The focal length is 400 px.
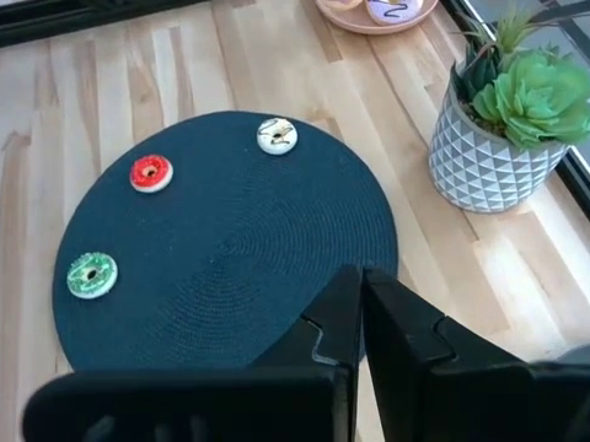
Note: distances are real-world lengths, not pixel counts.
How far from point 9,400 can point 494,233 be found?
524mm

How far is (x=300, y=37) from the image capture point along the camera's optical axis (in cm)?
59.9

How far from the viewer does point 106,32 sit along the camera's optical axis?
2.124 ft

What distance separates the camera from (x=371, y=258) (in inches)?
16.84

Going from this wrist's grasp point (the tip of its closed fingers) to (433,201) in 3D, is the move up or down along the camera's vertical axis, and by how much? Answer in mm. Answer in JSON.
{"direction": "up", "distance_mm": 40}

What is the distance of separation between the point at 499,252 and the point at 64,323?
0.47 meters

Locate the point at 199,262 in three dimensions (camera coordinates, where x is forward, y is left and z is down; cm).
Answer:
(44.8, 10.3, 4.5)

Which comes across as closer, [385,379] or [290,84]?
[385,379]

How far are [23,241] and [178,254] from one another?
0.626 ft

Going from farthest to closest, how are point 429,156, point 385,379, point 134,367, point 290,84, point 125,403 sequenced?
point 290,84
point 429,156
point 134,367
point 385,379
point 125,403

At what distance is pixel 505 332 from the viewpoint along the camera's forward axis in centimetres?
38.1

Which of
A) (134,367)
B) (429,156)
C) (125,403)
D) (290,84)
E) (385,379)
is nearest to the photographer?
(125,403)

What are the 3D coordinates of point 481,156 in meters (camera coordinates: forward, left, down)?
(0.360, -0.175, -0.061)

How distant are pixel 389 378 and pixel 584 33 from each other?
88.68 inches

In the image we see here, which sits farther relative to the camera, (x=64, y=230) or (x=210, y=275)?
(x=64, y=230)

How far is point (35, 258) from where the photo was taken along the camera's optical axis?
18.77 inches

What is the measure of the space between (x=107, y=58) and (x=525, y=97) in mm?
577

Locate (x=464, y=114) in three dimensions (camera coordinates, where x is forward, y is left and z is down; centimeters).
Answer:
(35.4, -15.5, -9.8)

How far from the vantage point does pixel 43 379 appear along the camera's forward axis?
0.41 metres

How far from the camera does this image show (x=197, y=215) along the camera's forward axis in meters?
0.47

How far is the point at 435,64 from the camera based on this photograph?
1.798 feet

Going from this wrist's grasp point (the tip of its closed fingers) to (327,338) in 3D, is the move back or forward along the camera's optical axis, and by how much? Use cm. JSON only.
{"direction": "back", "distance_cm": 4.2}

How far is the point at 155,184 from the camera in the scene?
0.48 meters

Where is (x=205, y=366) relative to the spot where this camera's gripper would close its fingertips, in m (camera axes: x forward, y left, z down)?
(0.290, 0.106, 0.124)

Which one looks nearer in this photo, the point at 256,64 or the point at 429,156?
the point at 429,156

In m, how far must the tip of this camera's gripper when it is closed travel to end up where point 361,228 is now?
0.34

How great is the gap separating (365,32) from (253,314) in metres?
0.43
